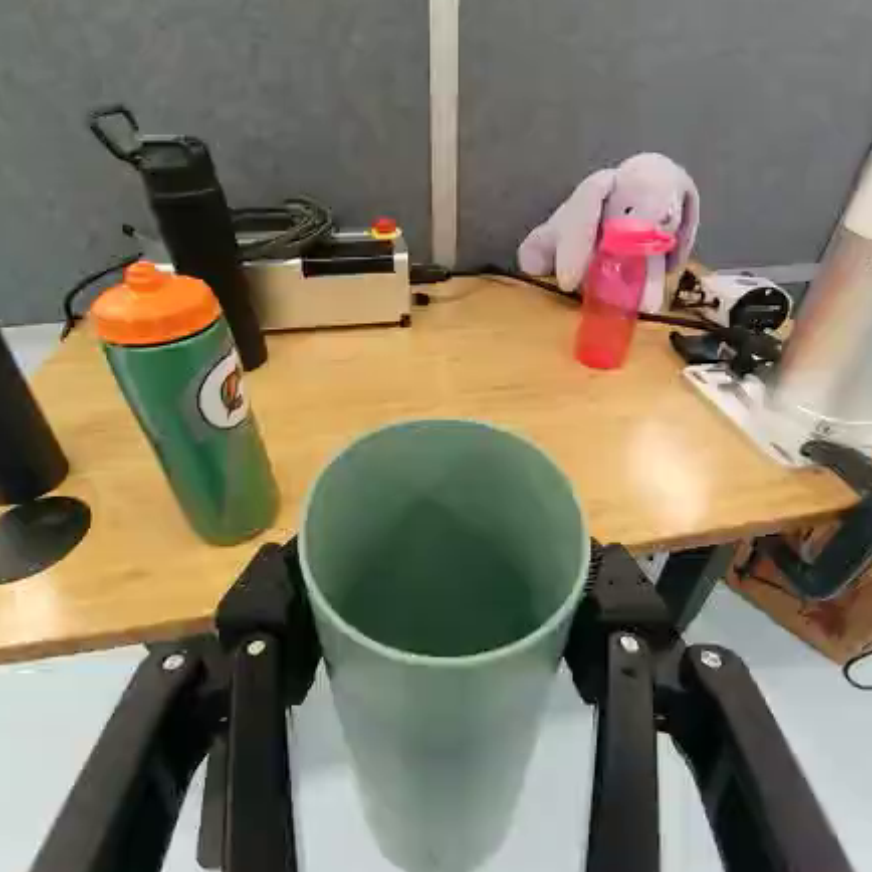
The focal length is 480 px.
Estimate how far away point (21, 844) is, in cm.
75.6
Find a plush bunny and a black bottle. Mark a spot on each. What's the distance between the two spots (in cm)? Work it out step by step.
Plush bunny: at (649, 189), depth ≈ 63.1 cm
Black bottle: at (175, 165), depth ≈ 46.9 cm
Difference across the image ≈ 54.2 cm
Depth difference = 63.1 - 46.9 = 16.2 cm
Distance = √(difference across the image² + depth difference²) = √(54.2² + 16.2²) = 56.6 cm
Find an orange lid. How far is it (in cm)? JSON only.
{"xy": [157, 306], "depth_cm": 28.5}
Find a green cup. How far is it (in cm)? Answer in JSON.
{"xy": [443, 537], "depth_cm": 16.8}
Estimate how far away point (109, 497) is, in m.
0.443
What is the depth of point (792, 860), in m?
0.077
